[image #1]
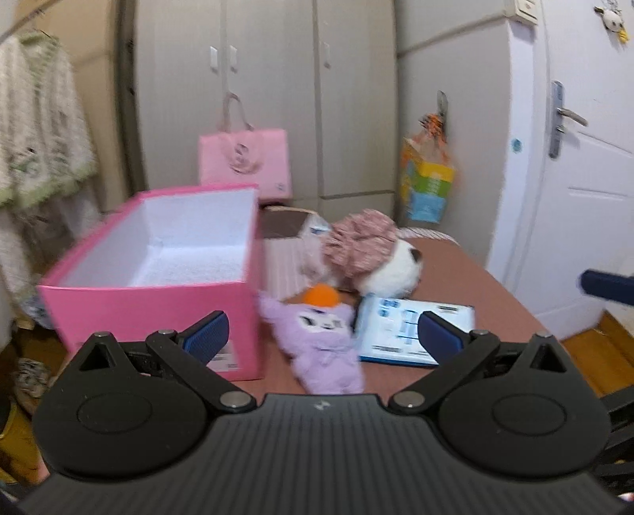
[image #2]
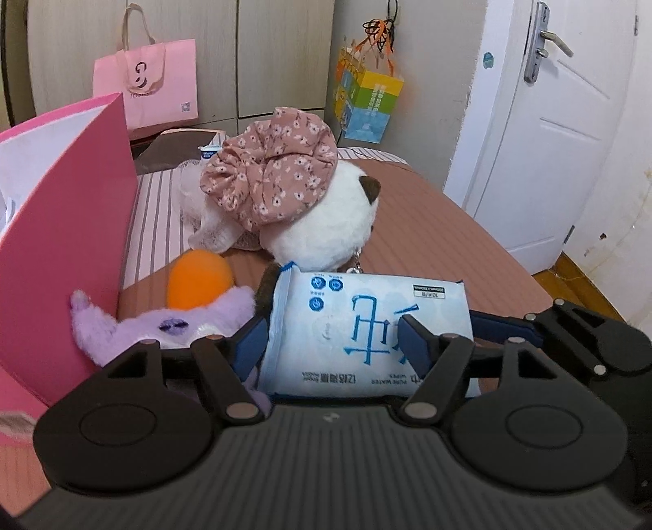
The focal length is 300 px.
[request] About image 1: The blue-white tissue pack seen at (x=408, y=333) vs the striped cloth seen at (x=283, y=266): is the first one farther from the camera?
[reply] No.
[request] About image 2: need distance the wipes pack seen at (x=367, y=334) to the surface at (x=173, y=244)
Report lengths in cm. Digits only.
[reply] 17
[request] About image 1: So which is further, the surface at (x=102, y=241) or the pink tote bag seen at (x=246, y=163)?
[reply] pink tote bag seen at (x=246, y=163)
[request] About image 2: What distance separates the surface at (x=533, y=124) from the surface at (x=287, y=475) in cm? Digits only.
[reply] 89
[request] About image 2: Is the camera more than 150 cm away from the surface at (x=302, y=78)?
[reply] No.
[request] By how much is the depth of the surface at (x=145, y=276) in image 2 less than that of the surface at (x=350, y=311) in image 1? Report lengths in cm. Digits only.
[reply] 11
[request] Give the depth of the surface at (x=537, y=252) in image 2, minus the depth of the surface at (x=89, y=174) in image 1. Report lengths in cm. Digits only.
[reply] 19
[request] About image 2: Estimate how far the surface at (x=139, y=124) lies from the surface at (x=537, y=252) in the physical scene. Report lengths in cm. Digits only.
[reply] 152
